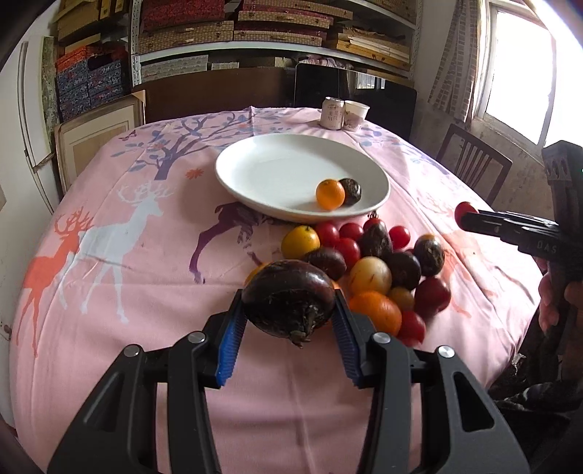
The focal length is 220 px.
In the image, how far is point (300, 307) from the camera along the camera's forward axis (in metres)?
0.099

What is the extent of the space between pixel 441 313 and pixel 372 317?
0.108 m

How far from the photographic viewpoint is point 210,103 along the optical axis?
3.406 ft

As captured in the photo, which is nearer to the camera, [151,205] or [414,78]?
[151,205]

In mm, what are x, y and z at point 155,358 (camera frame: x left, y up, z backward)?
(50, -45, -65)

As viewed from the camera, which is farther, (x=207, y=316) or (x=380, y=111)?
(x=380, y=111)

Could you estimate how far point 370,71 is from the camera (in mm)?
1119

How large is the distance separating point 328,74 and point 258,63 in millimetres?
431

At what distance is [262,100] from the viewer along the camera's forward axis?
1.115 meters

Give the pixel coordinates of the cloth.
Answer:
(91, 355)

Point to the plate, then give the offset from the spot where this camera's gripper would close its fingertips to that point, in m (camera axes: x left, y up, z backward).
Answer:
[276, 171], offset (0.018, 0.145, -0.217)

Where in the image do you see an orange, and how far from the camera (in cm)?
[329, 194], 26.5 cm

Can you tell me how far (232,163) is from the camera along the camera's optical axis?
0.321 metres

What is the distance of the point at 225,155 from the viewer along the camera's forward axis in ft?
1.039

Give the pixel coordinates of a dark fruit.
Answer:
[287, 297]

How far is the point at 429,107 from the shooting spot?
1.208 metres

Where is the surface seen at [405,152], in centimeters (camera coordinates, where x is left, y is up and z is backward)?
(-29.9, 22.4, -48.6)

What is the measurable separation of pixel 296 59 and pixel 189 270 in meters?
1.502

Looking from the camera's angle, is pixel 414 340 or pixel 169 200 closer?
pixel 414 340

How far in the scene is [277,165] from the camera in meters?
0.361

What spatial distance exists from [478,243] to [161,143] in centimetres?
68.0
